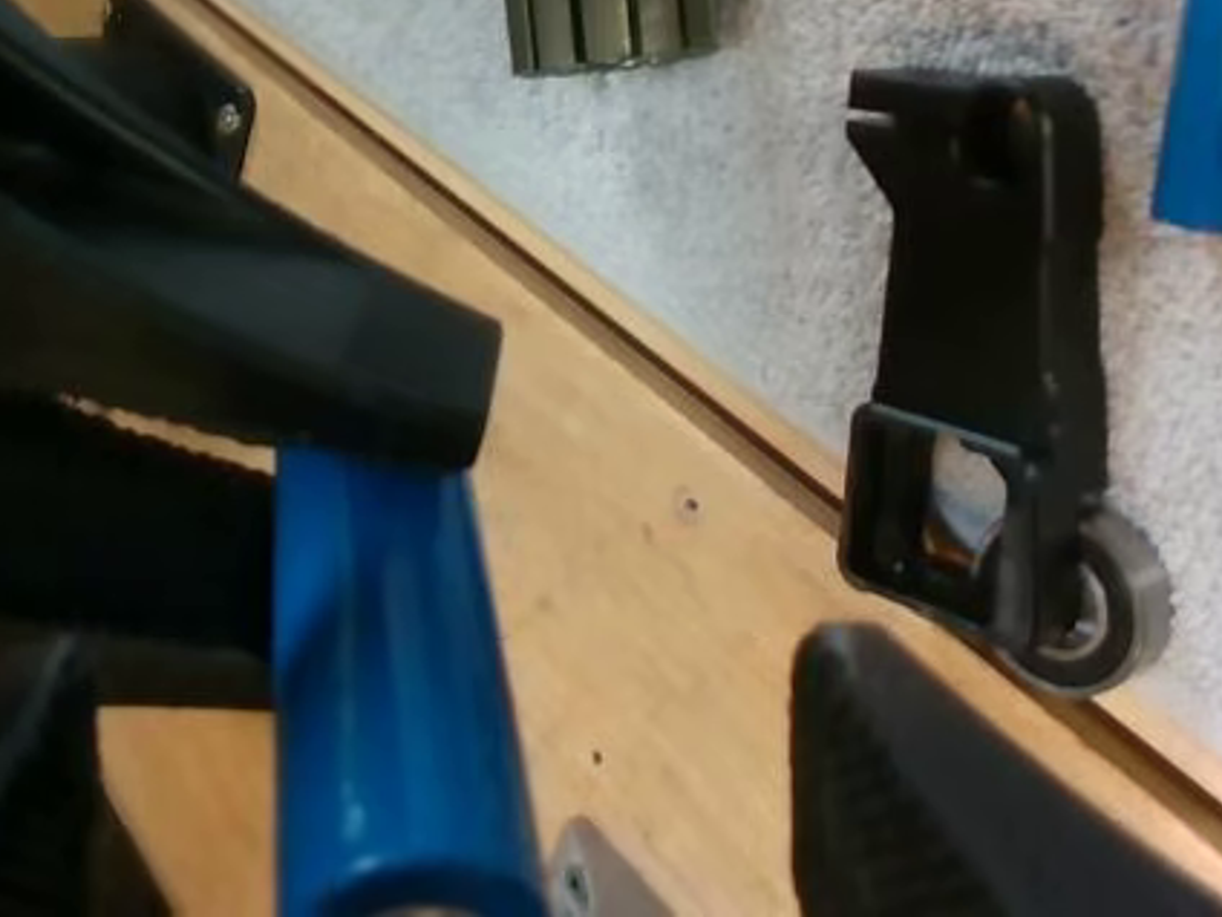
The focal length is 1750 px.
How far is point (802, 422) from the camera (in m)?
0.339
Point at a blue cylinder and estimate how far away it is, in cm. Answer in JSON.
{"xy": [402, 774], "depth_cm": 11.6}
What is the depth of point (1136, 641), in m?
0.281
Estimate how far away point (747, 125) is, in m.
0.341
